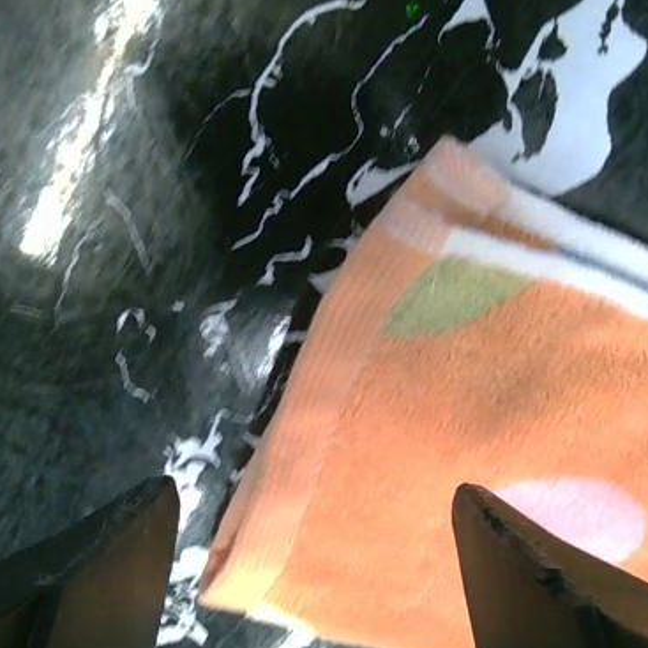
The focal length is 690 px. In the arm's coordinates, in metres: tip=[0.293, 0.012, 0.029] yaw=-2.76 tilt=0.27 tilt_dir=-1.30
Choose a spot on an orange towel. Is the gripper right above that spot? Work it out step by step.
Orange towel: pixel (500, 343)
Spot straight below the gripper: (314, 470)
Offset right in the image ≈ 0.038 m
Offset up in the image ≈ 0.032 m
Image right, in the arm's axes = (cos(yaw), sin(yaw)) = (cos(-2.76), sin(-2.76)) = (-0.928, -0.372)
Image up, in the arm's axes = (-sin(yaw), cos(yaw)) = (0.372, -0.928)
Move = offset right × image right + offset up × image up = 0.038 × (-0.928, -0.372) + 0.032 × (0.372, -0.928) = (-0.023, -0.044) m
New position = tip + move = (0.293, 0.012) + (-0.023, -0.044) = (0.270, -0.032) m
Length of the move = √((-0.023)² + (-0.044)²) = 0.050 m
Lined up (within 0.02 m)? 0.050 ≥ 0.02, so no
